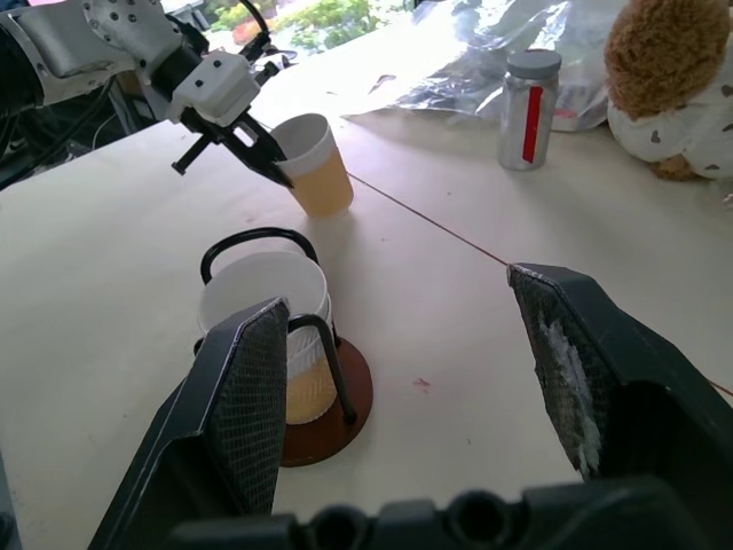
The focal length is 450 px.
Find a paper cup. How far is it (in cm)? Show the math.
Position in the image: (322, 189)
Edges: (294, 119), (329, 215)
Span in pixels = sqrt((329 - 294)**2 + (215 - 119)**2) = 102 px
True span ~ 9.7 cm
Depth = focal length * true span / span in pixels = 450 * 9.7 / 102 = 42.8 cm
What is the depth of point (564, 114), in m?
0.495
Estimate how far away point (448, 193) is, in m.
0.462
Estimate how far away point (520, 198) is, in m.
0.442
